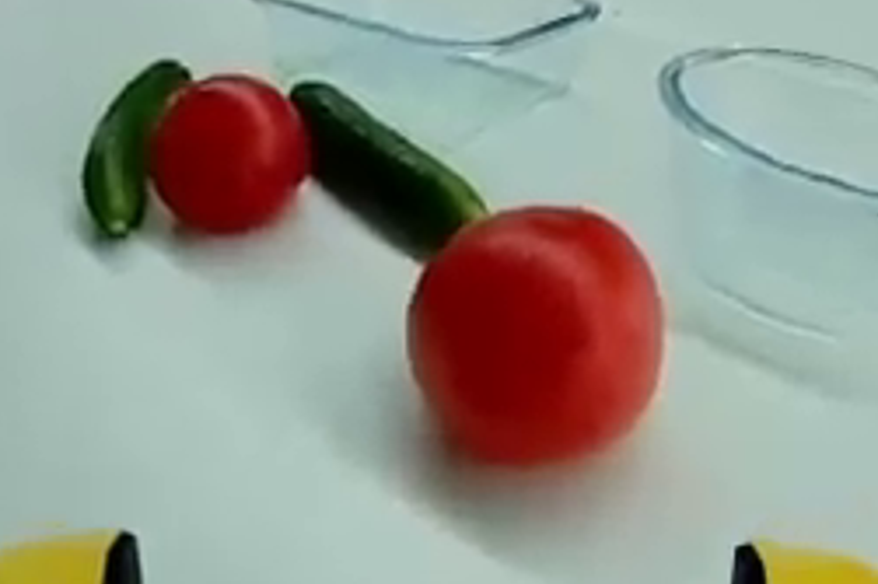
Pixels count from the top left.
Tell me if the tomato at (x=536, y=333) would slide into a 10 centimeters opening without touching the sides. Yes
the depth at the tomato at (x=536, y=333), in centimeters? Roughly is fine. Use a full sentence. The z-distance from the camera to the tomato at (x=536, y=333) is 18 centimeters.
